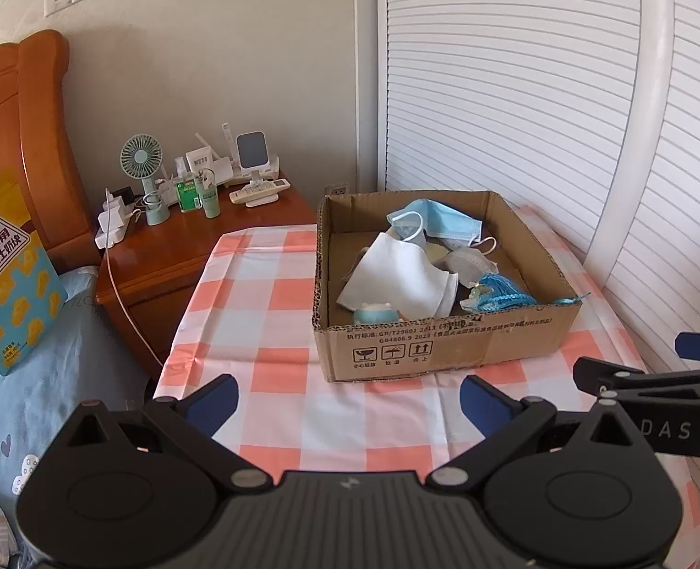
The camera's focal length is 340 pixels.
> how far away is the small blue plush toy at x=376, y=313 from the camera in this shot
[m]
Looks like 0.301 m.
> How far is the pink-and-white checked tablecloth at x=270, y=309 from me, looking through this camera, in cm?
Somewhere near 39.5 cm.
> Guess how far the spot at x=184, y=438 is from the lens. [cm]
It's about 6.9 cm away.
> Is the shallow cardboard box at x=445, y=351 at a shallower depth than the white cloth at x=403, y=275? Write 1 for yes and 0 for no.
1
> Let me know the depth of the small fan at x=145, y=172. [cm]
Roughly 62.9 cm from the viewpoint.
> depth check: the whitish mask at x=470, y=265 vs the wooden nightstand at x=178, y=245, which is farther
It would be the wooden nightstand.
